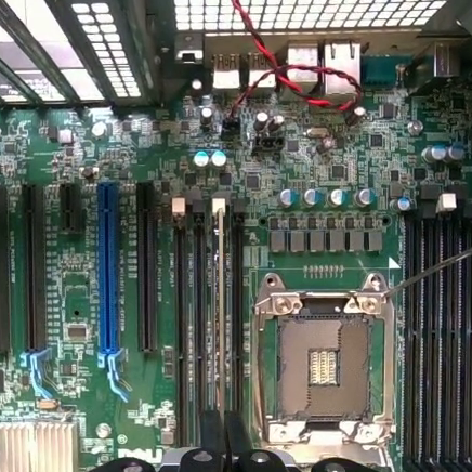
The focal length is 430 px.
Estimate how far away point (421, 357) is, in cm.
23.1
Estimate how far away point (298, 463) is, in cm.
22.3
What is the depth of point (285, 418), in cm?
23.1
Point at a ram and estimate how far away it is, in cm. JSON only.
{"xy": [218, 302], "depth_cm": 22.9}
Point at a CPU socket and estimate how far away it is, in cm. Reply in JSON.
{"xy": [319, 367], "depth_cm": 23.2}
